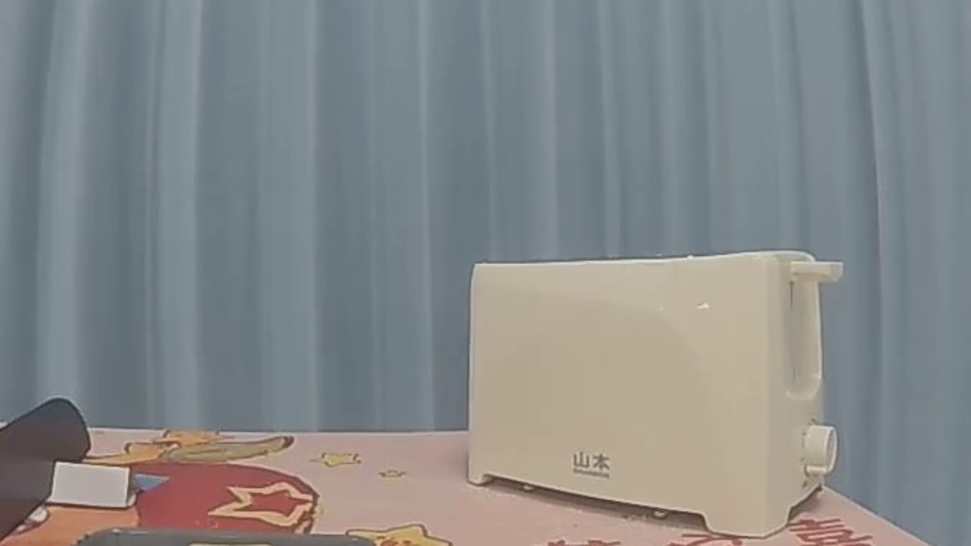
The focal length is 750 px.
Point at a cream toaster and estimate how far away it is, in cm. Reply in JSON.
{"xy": [656, 382], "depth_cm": 42.9}
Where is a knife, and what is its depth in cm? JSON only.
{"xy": [13, 467], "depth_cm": 39.6}
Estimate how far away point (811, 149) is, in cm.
123.6
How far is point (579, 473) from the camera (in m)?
0.460
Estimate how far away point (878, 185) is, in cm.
121.8
